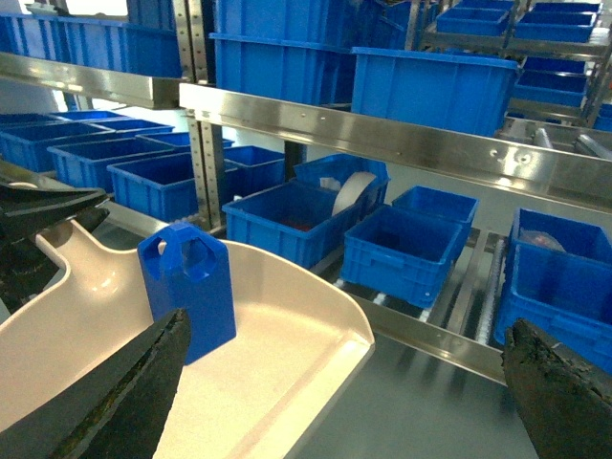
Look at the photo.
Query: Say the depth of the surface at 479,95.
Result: about 798 millimeters
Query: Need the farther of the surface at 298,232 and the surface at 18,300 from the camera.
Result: the surface at 298,232
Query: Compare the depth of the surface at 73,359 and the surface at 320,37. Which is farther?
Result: the surface at 320,37
